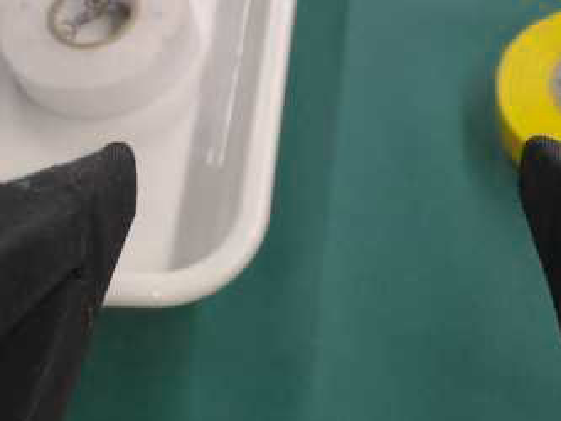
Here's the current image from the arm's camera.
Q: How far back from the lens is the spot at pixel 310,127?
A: 41.0 centimeters
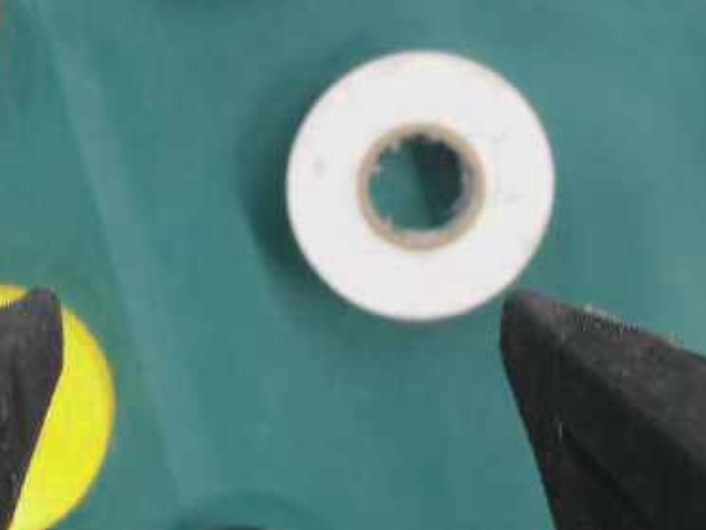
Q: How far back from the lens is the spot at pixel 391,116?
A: 34.8 centimeters
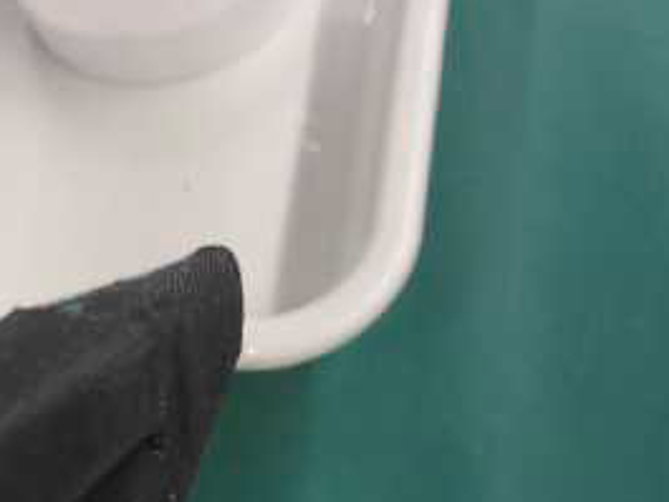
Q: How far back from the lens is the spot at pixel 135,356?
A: 13.7 centimeters
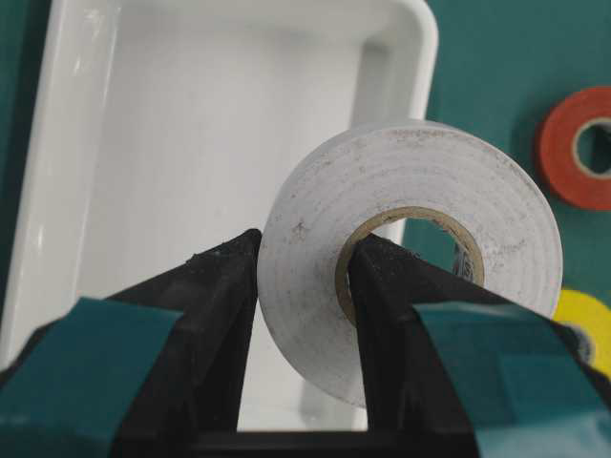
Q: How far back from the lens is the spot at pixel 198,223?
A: 39.8 centimeters
